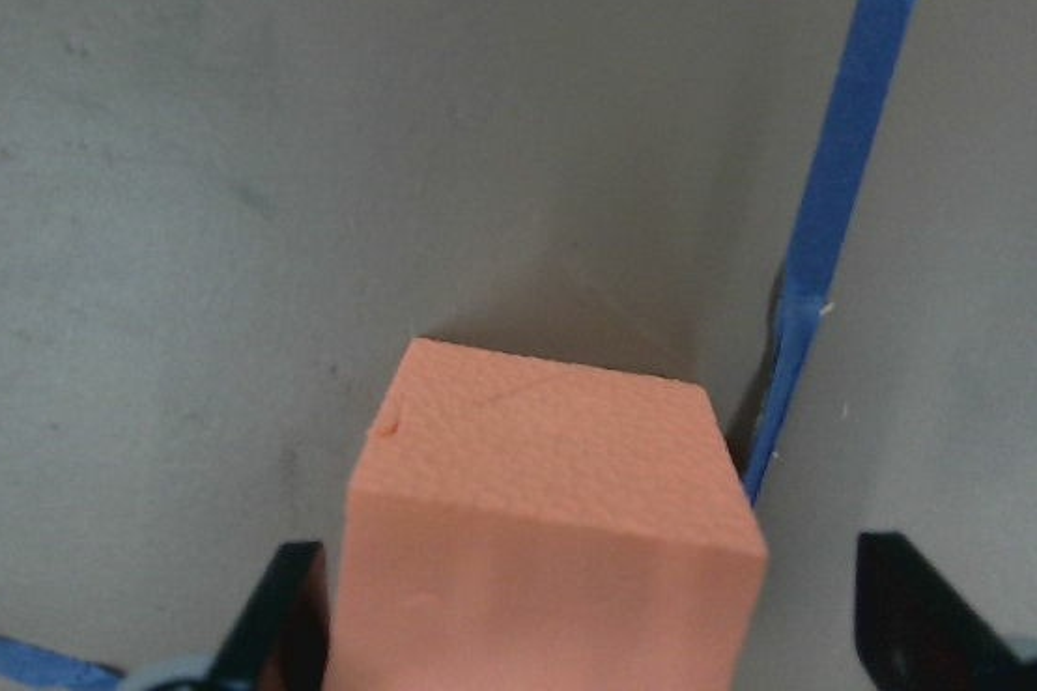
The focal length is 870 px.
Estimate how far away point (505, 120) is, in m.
0.163
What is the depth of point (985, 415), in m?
0.172
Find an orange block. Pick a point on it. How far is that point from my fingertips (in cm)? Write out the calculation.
Where the fingertips would meet: pixel (586, 558), depth ≈ 16.0 cm
Orange block: pixel (552, 536), depth ≈ 11.6 cm
Forward = object depth - fingertip depth = 11.6 - 16.0 = -4.4 cm
Right of the fingertips ≈ -0.8 cm
Down from the fingertips ≈ -1.9 cm
Total distance = √(forward² + right² + down²) = √((-4.4)² + (-0.8)² + (-1.9)²) = 4.9 cm
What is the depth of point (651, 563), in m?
0.116
